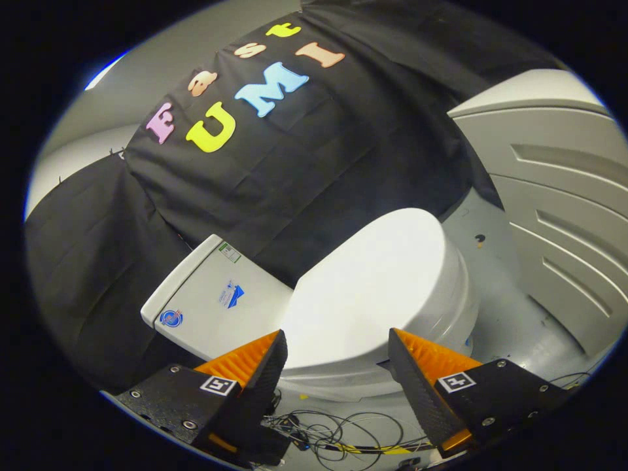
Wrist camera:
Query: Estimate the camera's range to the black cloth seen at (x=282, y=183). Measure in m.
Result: Approximately 1.094 m
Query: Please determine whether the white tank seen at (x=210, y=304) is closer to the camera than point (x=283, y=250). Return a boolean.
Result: True
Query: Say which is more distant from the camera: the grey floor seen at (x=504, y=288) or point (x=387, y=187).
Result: Point (x=387, y=187)
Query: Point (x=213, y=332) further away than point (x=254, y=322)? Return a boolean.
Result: False
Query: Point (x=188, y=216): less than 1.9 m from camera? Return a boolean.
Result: True
